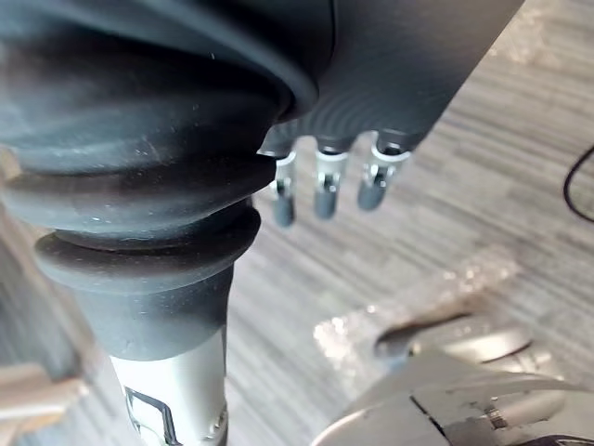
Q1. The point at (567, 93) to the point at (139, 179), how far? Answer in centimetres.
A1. 68.9 cm

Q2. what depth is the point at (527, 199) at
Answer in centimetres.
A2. 49.7 cm

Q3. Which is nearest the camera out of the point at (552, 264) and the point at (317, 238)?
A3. the point at (552, 264)

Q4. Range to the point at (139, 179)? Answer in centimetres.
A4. 5.7 cm

